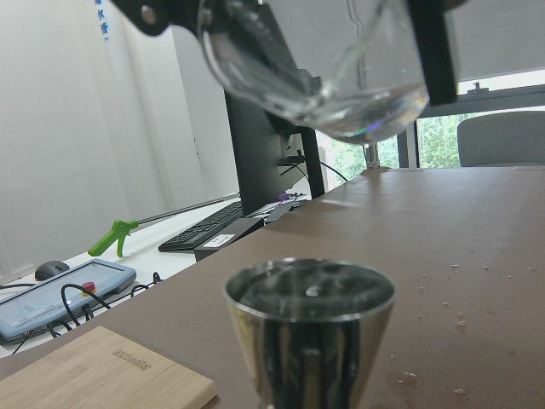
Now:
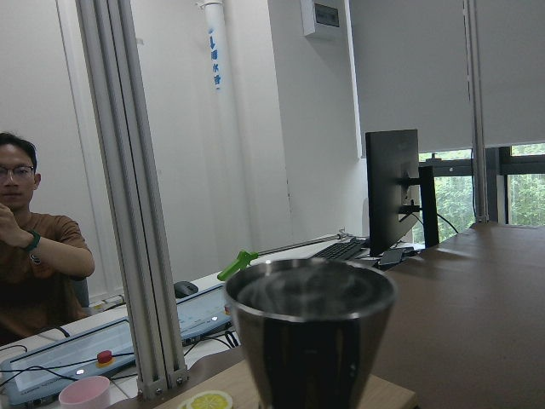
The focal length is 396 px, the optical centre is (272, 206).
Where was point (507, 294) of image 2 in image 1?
[369, 245]
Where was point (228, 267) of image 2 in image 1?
[102, 240]
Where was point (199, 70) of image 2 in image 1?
[85, 18]
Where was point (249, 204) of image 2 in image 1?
[158, 166]
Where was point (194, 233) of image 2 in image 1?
[101, 202]
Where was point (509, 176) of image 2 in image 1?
[418, 120]
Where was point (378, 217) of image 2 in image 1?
[248, 172]
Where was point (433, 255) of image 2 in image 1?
[313, 207]
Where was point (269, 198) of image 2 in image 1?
[178, 158]
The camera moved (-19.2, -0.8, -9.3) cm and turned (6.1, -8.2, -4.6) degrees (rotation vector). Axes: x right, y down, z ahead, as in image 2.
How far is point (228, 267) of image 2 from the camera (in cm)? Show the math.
Match in image 1: (102, 240)
Lens distortion: small
Without the rotation = (102, 240) rotated by (-6.1, 8.2, 4.6) degrees = (160, 269)
Parallax in x = 160 - 228 = -68 px
Pixels from centre = 160 - 272 = -112 px
Depth = (focal length * move right - pixels from centre * move ahead) / parallax = (396 * (-19.2) - (-112) * (-9.3)) / (-68) = (-7603.2 - 1041.6) / (-68) = -8644.8 / (-68) = 127.1 cm
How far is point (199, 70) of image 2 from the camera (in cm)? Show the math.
Match in image 1: (85, 18)
Lens distortion: small
Without the rotation = (85, 18) rotated by (-6.1, 8.2, 4.6) degrees = (169, 65)
Parallax in x = 169 - 199 = -30 px
Pixels from centre = 169 - 272 = -103 px
Depth = (focal length * move right - pixels from centre * move ahead) / parallax = (396 * (-19.2) - (-103) * (-9.3)) / (-30) = (-7603.2 - 957.9) / (-30) = -8561.1 / (-30) = 285.4 cm
